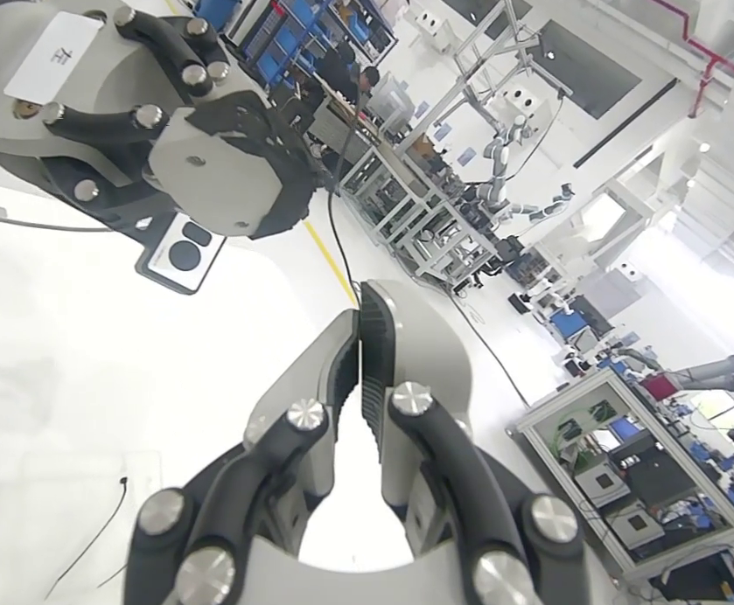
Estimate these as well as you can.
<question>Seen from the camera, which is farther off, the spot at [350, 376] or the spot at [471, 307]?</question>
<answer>the spot at [471, 307]</answer>
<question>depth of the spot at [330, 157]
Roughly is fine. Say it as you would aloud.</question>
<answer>four hundred thirty-five centimetres</answer>
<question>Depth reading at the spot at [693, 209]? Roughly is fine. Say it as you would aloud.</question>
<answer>five hundred seventy-nine centimetres</answer>
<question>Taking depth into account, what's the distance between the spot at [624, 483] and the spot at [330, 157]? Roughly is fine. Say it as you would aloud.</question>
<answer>four hundred six centimetres</answer>
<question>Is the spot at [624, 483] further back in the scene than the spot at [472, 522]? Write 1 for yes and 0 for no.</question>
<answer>1</answer>
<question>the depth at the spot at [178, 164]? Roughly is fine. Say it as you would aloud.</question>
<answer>twelve centimetres</answer>
